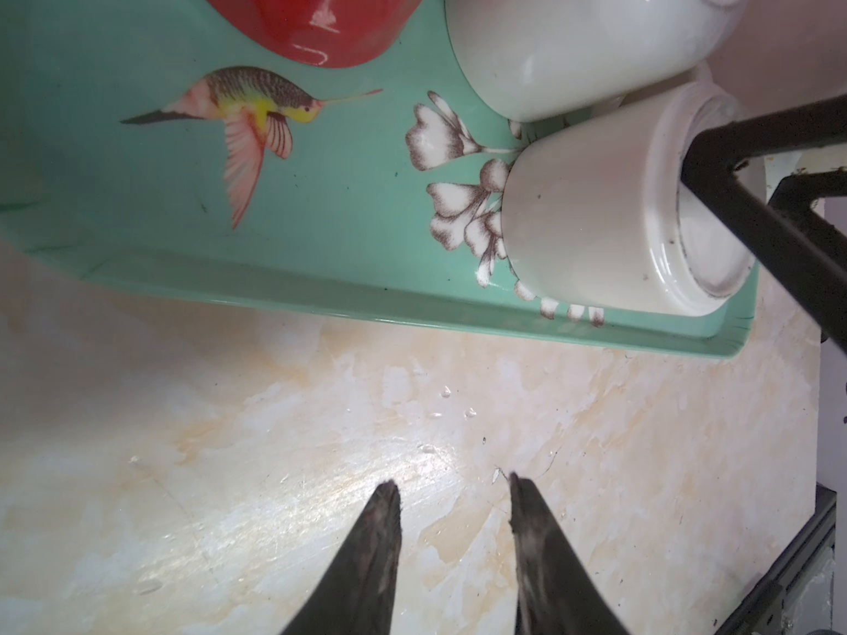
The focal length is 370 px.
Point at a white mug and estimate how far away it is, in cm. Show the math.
Position in the image: (554, 45)
Opposite edges: (454, 51), (710, 51)
Span in pixels = 710 − 454 = 256 px
Real span ≈ 9.8 cm
Distance = focal length × real span / span in pixels = 370 × 9.8 / 256 = 14.2 cm
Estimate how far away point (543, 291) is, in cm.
19.0
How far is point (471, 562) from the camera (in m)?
0.19
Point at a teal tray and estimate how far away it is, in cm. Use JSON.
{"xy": [45, 61], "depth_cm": 10.0}
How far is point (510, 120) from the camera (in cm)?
18.7
